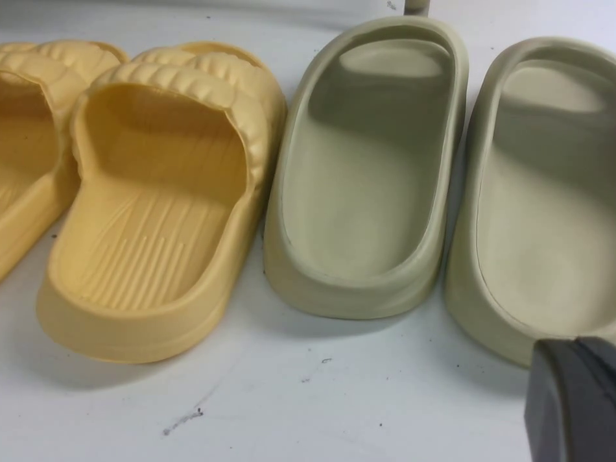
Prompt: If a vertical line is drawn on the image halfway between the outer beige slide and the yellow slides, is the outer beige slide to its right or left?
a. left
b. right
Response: b.

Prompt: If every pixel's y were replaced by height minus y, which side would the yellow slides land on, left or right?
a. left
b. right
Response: a.

